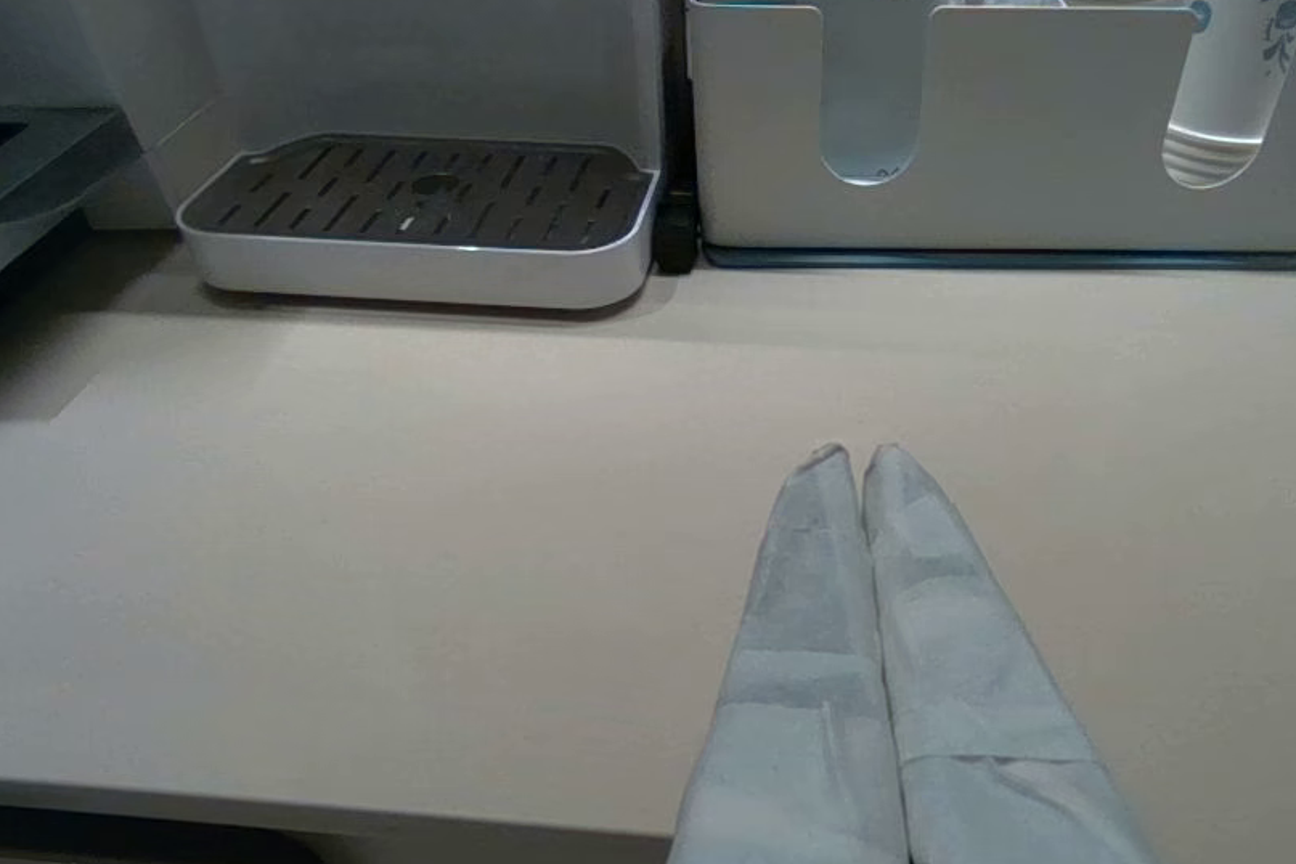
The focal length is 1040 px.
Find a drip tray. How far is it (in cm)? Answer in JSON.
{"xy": [442, 193], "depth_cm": 43.9}
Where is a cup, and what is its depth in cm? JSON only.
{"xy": [1221, 129], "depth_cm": 42.5}
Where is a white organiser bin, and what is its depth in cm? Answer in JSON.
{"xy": [1035, 177], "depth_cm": 43.2}
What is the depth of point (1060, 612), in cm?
31.2
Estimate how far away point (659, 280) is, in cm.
44.4
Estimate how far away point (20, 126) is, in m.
0.411
